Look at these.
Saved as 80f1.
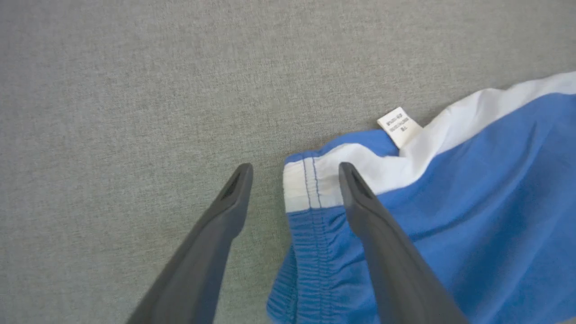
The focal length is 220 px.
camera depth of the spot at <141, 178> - 14.9 centimeters
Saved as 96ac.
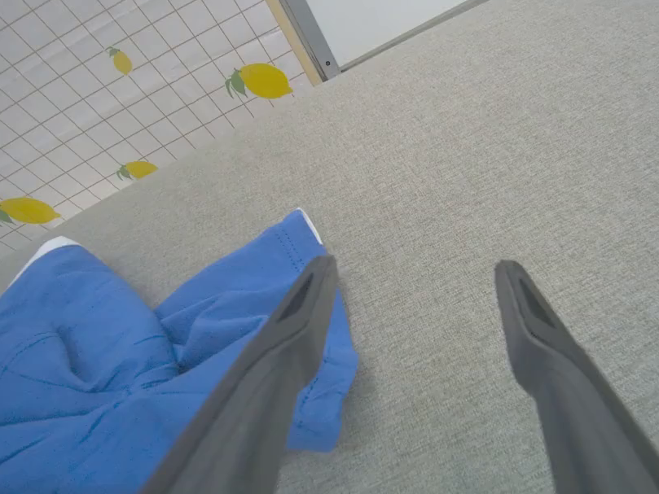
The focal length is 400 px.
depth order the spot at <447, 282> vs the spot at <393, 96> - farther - the spot at <393, 96>
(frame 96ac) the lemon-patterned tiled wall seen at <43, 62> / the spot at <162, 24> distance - 21.7 centimeters
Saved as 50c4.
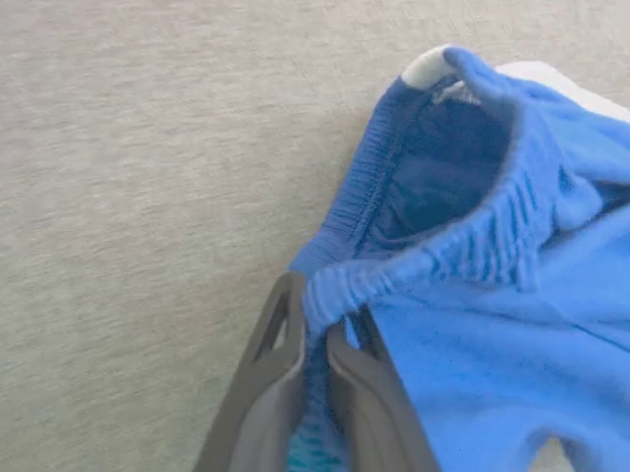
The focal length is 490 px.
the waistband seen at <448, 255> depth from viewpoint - 11.3 centimeters
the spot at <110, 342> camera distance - 16.2 centimeters
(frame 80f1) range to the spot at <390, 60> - 15.6 centimeters
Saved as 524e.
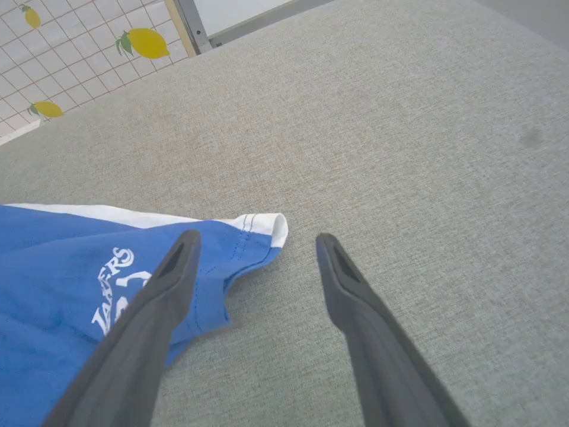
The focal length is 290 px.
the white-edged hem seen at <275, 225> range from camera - 17.4 centimeters
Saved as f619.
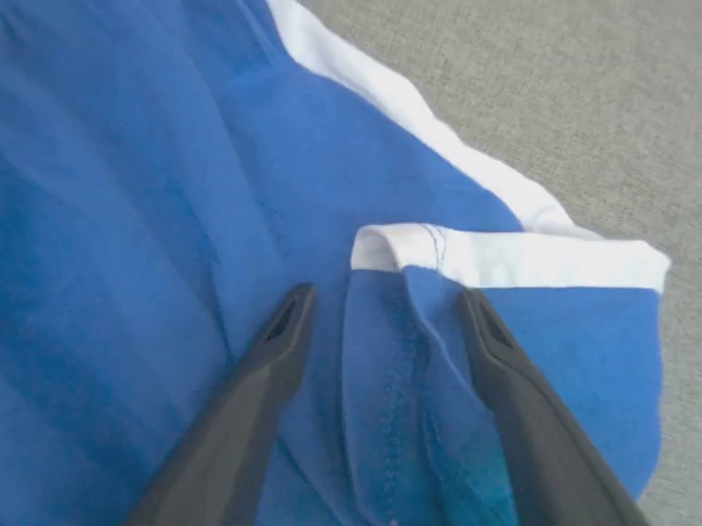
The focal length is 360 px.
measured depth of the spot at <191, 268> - 11.3 centimeters
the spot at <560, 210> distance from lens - 12.2 centimeters
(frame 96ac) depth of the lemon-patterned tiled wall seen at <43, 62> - 77.2 centimeters
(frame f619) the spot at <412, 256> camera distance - 11.1 centimeters
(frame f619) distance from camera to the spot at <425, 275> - 11.1 centimeters
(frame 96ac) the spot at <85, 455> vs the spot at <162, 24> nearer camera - the spot at <85, 455>
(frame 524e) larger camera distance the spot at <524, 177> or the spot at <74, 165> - the spot at <74, 165>
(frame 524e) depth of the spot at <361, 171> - 20.8 centimeters
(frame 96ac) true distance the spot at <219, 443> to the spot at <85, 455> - 15.6 centimeters
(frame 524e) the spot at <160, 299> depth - 7.2 centimeters
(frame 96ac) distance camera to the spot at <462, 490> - 14.3 centimeters
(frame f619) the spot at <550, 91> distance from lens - 12.7 centimeters
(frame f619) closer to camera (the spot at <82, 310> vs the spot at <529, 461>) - the spot at <529, 461>
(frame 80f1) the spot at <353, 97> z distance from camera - 15.3 centimeters
